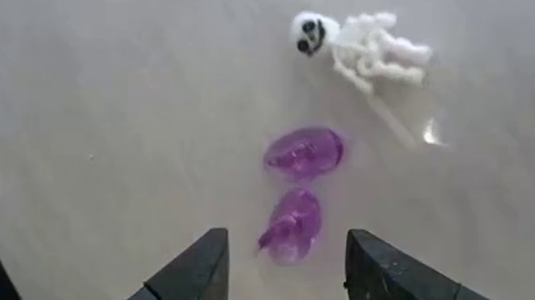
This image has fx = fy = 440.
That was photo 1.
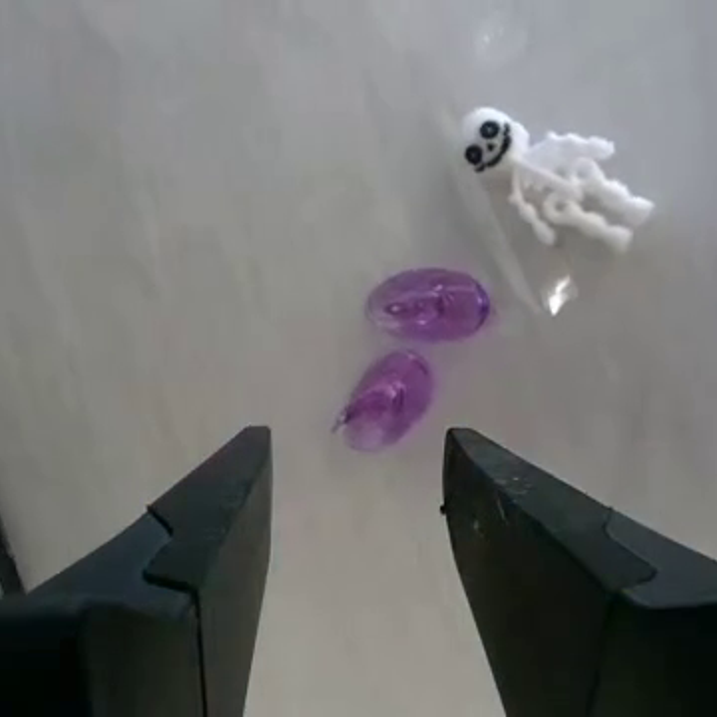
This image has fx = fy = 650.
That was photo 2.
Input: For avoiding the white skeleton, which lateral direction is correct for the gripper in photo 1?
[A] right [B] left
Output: B
